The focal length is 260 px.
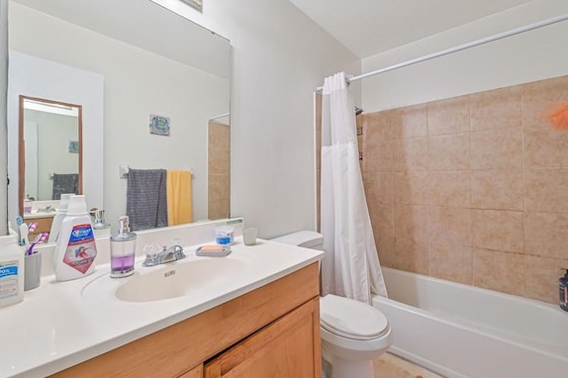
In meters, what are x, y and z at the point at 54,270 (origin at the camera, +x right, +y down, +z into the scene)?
(-0.68, 0.24, 0.79)

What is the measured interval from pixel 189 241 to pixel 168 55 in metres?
0.82

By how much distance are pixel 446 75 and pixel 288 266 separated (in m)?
2.02

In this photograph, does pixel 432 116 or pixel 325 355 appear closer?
pixel 325 355

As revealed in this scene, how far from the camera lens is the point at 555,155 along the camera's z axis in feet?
5.19

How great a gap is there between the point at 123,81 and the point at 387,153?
1.99 meters

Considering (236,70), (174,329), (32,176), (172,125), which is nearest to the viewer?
(174,329)

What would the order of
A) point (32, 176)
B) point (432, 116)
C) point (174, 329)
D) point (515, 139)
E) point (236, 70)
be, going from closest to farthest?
1. point (174, 329)
2. point (32, 176)
3. point (236, 70)
4. point (515, 139)
5. point (432, 116)

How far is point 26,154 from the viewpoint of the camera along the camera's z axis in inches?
32.1

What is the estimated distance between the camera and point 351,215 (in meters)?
1.68

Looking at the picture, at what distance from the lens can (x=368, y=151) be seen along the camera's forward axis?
2392 mm

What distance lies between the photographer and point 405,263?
218 cm

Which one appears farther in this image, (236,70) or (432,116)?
(432,116)

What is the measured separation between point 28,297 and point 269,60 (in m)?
1.47

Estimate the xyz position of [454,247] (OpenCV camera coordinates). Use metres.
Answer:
(1.30, 0.45, 1.95)

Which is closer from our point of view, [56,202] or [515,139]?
[56,202]

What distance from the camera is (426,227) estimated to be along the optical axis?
2.08 metres

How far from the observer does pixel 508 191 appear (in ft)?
5.72

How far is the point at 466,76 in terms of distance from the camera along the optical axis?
1900mm

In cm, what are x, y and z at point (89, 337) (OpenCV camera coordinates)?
(-35, 27, 48)

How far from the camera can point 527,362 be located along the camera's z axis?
1.21 metres

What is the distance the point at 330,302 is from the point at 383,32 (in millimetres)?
1998

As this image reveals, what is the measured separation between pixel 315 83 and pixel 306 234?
1.09m
